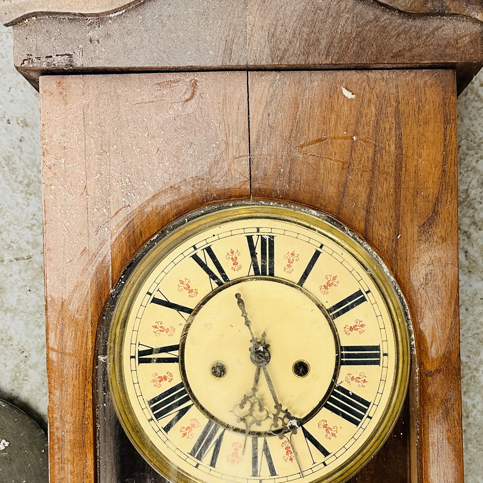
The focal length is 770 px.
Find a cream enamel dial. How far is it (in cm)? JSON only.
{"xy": [257, 354], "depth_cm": 46.0}
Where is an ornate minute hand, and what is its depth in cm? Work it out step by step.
Position in the image: (263, 361)
Endpoints: (238, 293), (300, 472)
Span in the image = √((300 − 238)² + (472 − 293)²) = 189 px
Real span ≈ 11.4 cm
Distance = focal length × real span / span in the image = 770 × 11.4 / 189 = 46.4 cm
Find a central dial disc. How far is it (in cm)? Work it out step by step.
Position in the image: (258, 355)
Endpoints: (181, 376), (336, 334)
Span in the image = √((336 − 181)² + (376 − 334)²) = 161 px
Real span ≈ 9.7 cm
Distance = focal length × real span / span in the image = 770 × 9.7 / 161 = 46.4 cm
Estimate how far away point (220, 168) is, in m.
0.473
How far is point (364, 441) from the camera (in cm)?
46.8
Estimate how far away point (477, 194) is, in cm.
61.3
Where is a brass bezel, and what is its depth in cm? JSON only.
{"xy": [194, 231], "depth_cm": 47.0}
